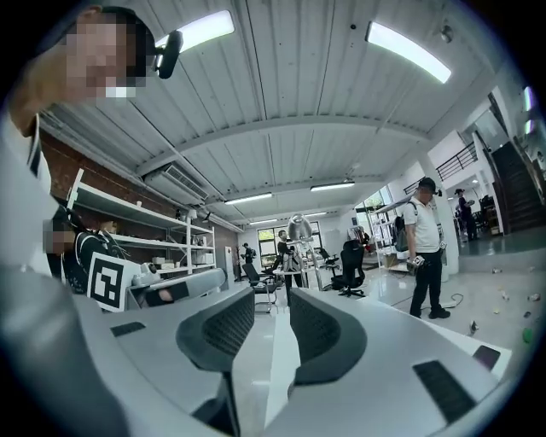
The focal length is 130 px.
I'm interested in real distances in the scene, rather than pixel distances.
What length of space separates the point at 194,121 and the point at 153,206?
6.219 ft

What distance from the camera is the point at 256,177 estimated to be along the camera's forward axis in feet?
9.594

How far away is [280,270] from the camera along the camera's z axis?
8.569 ft

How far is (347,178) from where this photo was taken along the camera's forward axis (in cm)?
320.5

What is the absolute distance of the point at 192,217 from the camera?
258.6 cm

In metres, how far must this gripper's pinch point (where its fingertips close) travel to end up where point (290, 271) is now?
2.360

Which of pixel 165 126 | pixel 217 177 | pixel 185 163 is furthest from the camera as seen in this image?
pixel 217 177

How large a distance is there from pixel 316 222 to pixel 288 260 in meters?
3.445

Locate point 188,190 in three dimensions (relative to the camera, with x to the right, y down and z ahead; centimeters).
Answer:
(-181.8, -76.6, 256.1)

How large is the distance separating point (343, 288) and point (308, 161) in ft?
9.816

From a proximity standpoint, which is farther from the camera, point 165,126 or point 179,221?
point 179,221

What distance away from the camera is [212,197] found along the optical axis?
3458 mm

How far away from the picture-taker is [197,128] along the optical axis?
1466 mm

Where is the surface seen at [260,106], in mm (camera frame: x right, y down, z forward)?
(-115, -1532, 1318)

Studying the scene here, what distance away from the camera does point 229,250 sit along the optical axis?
4.398 m

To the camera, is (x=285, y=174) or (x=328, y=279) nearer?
(x=285, y=174)

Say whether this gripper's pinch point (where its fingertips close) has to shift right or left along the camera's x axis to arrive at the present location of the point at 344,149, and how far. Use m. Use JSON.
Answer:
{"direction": "right", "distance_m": 1.517}

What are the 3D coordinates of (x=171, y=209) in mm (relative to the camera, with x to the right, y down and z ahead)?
(-2343, -373, 2665)

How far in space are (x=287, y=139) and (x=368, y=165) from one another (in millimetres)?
2328

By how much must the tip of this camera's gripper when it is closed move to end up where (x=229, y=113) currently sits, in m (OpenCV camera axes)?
(-0.529, -1.536, 1.247)

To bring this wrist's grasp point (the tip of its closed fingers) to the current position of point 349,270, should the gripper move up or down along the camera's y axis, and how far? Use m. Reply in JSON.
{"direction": "down", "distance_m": 0.751}

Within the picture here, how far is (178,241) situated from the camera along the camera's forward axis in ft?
8.730

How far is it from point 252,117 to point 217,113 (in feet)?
1.558

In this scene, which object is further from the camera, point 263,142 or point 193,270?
point 193,270

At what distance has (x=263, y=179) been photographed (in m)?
3.054

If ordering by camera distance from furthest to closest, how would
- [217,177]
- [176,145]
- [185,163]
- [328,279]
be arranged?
[328,279] → [217,177] → [185,163] → [176,145]

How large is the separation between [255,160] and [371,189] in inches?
161.06
